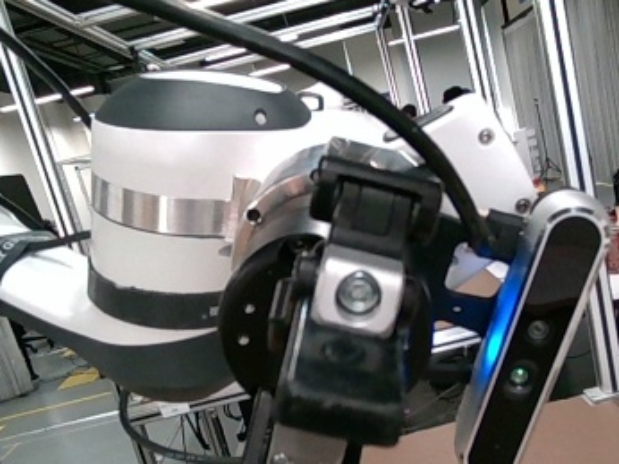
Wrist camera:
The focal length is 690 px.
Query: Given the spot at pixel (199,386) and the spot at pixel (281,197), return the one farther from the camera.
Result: The spot at pixel (199,386) is the farther one.
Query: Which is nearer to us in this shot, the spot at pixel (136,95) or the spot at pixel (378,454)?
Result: The spot at pixel (136,95) is the nearer one.
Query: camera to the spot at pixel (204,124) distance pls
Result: The spot at pixel (204,124) sits about 26.4 cm away.
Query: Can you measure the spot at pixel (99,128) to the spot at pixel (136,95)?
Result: Roughly 2.1 cm.
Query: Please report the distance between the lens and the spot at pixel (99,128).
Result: It's about 28.2 cm away.
